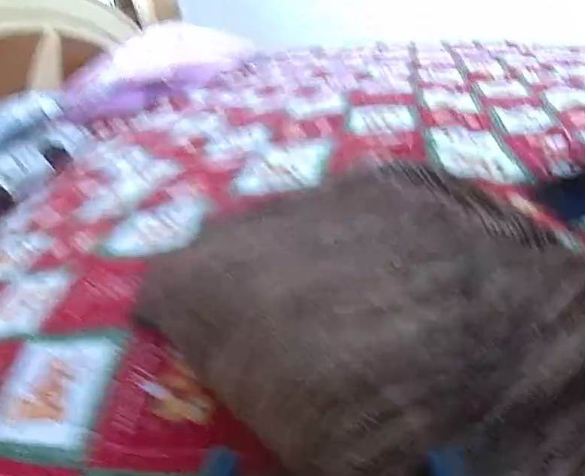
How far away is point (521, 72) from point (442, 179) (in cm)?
68.1

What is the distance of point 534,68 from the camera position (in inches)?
32.39

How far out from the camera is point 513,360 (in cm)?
15.8

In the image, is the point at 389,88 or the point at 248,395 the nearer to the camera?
the point at 248,395

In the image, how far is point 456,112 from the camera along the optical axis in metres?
0.58

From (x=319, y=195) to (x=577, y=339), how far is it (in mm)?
165

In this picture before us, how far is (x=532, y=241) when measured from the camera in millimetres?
213

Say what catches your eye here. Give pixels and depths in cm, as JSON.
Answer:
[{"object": "brown ribbed knitted garment", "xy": [419, 309], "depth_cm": 18.1}]

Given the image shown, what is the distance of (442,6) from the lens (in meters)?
2.01

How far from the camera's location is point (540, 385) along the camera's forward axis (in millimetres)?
148

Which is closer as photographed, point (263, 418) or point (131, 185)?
point (263, 418)

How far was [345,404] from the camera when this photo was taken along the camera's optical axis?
0.464 feet

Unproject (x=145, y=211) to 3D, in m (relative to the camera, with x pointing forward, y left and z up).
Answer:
(0.453, 0.148, 0.031)

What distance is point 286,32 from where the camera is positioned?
7.182ft

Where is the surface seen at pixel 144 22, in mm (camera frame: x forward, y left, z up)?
(1633, 585, 880)

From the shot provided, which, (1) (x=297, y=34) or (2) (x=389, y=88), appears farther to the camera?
(1) (x=297, y=34)

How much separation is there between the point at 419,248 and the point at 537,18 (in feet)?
7.76

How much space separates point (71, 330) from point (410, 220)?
0.752 feet
